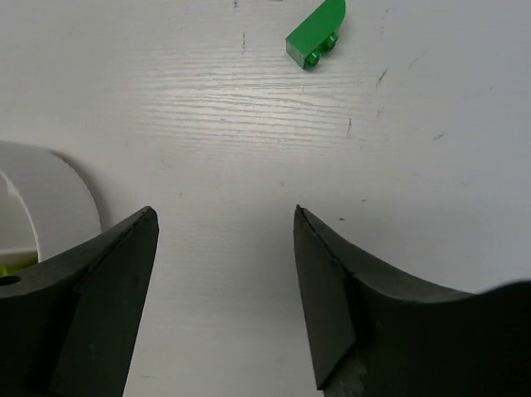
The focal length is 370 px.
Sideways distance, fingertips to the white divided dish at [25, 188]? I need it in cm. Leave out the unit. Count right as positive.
-12.4
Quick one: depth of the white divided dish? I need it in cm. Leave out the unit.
22.1
